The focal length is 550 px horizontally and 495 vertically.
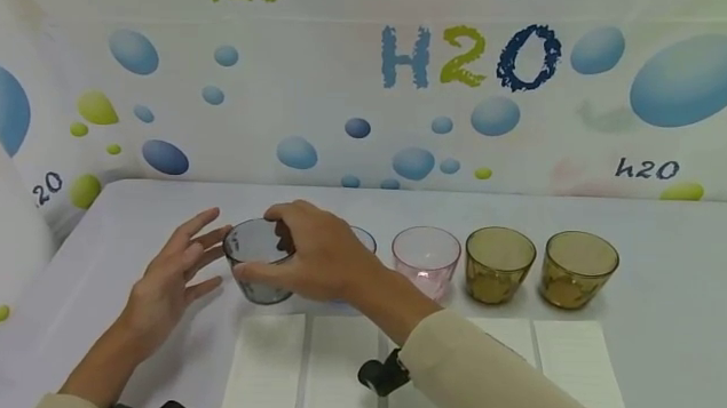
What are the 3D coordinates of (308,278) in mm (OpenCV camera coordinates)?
(-47, 72, 469)

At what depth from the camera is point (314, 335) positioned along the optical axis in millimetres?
571

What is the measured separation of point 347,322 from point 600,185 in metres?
0.420

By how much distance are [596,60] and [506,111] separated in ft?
0.376

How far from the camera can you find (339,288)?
46.2 centimetres

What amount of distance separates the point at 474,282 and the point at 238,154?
375 millimetres

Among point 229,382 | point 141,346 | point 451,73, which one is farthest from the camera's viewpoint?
point 451,73

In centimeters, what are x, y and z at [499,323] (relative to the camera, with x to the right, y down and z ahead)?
(14.8, 14.5, 59.1)

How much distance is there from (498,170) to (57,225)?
616mm

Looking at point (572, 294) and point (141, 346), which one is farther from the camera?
point (572, 294)

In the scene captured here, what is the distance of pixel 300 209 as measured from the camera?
20.13 inches

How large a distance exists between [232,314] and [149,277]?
148mm

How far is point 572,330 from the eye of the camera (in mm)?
577

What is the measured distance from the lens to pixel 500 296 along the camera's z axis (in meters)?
0.594

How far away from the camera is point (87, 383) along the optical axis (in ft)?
1.456

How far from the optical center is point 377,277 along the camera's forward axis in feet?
1.526

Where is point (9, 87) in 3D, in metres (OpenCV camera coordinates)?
(-0.412, -0.150, 0.646)

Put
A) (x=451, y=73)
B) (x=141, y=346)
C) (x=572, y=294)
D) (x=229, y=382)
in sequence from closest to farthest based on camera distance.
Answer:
1. (x=141, y=346)
2. (x=229, y=382)
3. (x=572, y=294)
4. (x=451, y=73)

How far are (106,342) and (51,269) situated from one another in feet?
0.824

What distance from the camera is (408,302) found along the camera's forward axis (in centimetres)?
45.8

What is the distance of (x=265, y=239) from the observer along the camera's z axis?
1.851ft

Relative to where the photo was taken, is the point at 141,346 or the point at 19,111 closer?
the point at 141,346

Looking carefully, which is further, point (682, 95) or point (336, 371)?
point (682, 95)
